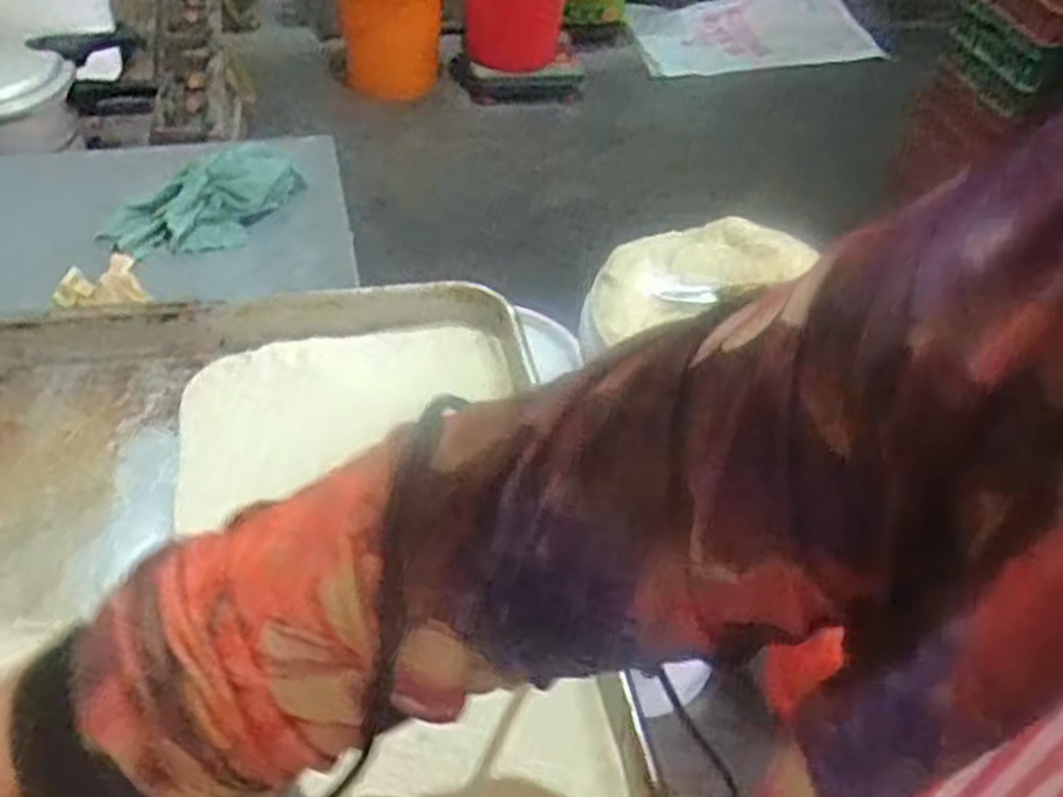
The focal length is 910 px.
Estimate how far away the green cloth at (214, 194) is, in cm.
86.4
